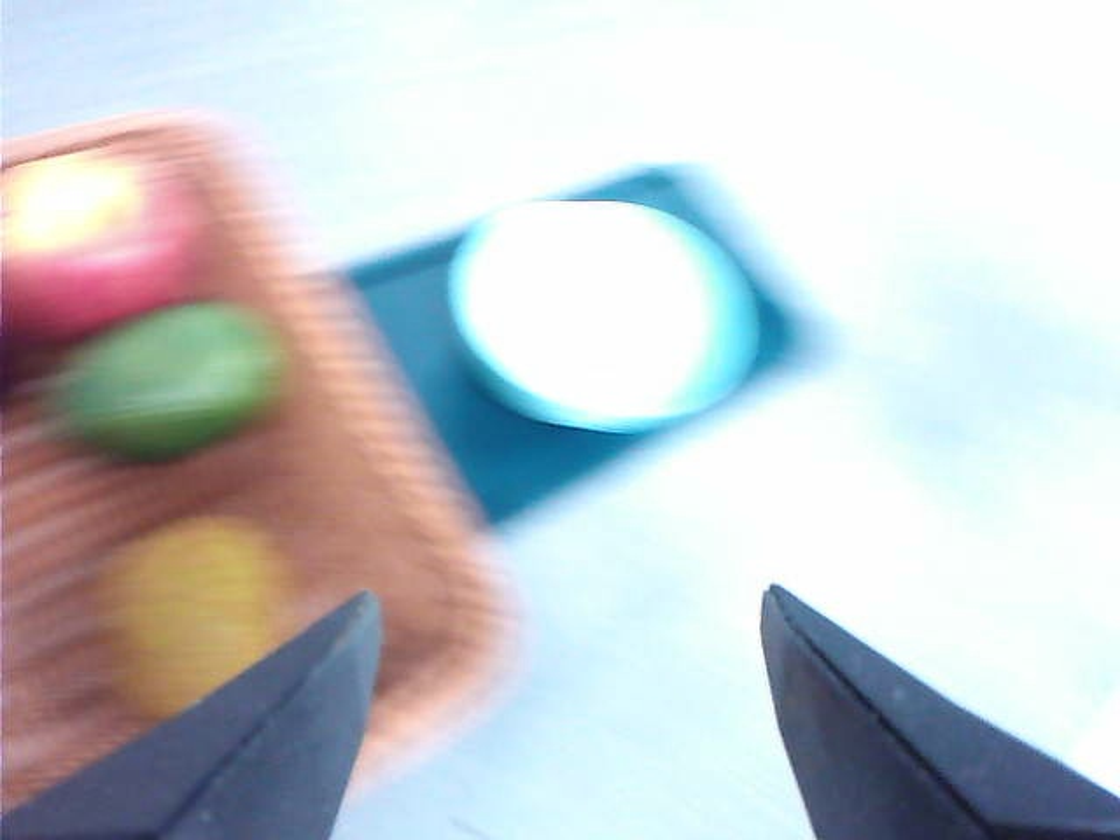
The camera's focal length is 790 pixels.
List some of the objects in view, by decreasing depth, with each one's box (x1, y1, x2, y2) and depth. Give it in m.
teal mat: [348, 168, 802, 523]; 0.384 m
brown wooden tray: [2, 117, 513, 810]; 0.325 m
yellow fruit: [5, 152, 144, 252]; 0.298 m
green avocado: [54, 303, 285, 460]; 0.298 m
red apple: [2, 150, 201, 341]; 0.296 m
yellow fruit: [100, 516, 285, 718]; 0.271 m

